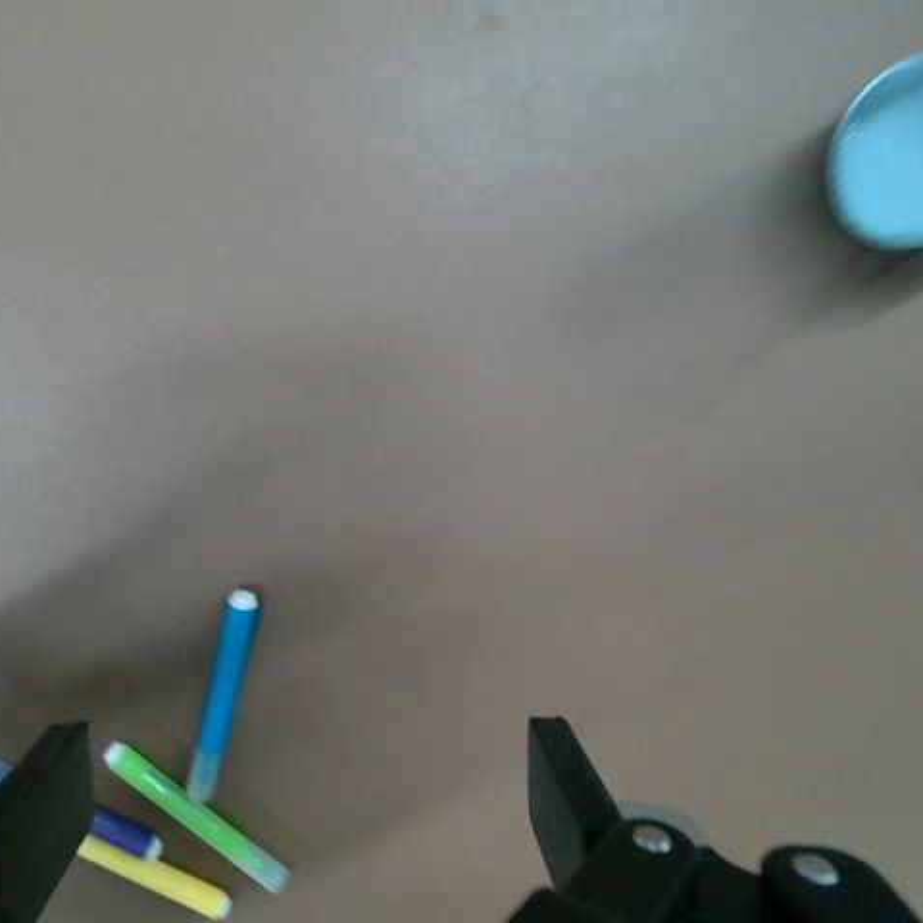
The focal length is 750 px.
Input: how much distance between gripper fingers and the light blue cup at <900, 145>
In millimeters, please. Number only.
Output: 363
Input: Give the up/down error between the gripper's forward axis and the yellow pen at <166, 879>, measured in the wrist camera view. In millimeters, please. Number only. Positive means up.
Output: -220
Input: Estimate the left/right move needed to align the gripper with the blue marker at <237, 629>. In millimeters, please. Number only. Use signs: + is right.
Output: -53
Input: need to line the fingers up with the yellow pen at <166, 879>, which way, left or right?
Output: left
Input: How far forward, along the gripper's axis, is the blue marker at <237, 629> from the tips of the jaws? In millimeters, please. Number only.
Output: 230
